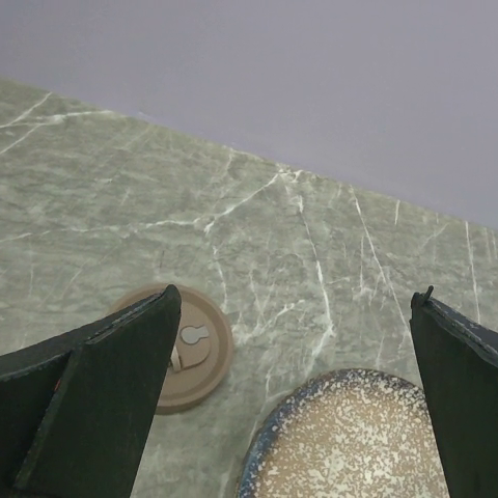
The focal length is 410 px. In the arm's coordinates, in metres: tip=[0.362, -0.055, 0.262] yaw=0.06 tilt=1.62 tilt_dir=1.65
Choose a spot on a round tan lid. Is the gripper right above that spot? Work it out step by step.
Round tan lid: pixel (201, 357)
Spot straight below the gripper: (167, 465)
Offset right in the picture ~ 0.006 m
Offset up in the picture ~ 0.085 m
Picture right, in the arm's axes = (cos(yaw), sin(yaw)) = (cos(0.06), sin(0.06)) = (0.998, 0.060)
Picture up, in the arm's axes = (-sin(yaw), cos(yaw)) = (-0.060, 0.998)
Move = offset right * picture right + offset up * picture up = 0.006 * (0.998, 0.060) + 0.085 * (-0.060, 0.998) = (0.001, 0.085) m
Target = tip + move = (0.362, -0.055) + (0.001, 0.085) = (0.363, 0.030) m
Distance to move = sqrt(0.001**2 + 0.085**2) = 0.085 m
Lined up (within 0.02 m)? 0.085 >= 0.02, so no
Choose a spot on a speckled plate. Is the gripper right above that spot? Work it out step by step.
Speckled plate: pixel (351, 435)
Spot straight below the gripper: (167, 465)
Offset right in the picture ~ 0.161 m
Offset up in the picture ~ 0.043 m
Picture right, in the arm's axes = (cos(yaw), sin(yaw)) = (cos(0.06), sin(0.06)) = (0.998, 0.060)
Picture up, in the arm's axes = (-sin(yaw), cos(yaw)) = (-0.060, 0.998)
Move = offset right * picture right + offset up * picture up = 0.161 * (0.998, 0.060) + 0.043 * (-0.060, 0.998) = (0.158, 0.053) m
Target = tip + move = (0.362, -0.055) + (0.158, 0.053) = (0.520, -0.002) m
Distance to move = sqrt(0.158**2 + 0.053**2) = 0.167 m
Lined up (within 0.02 m)? 0.167 >= 0.02, so no
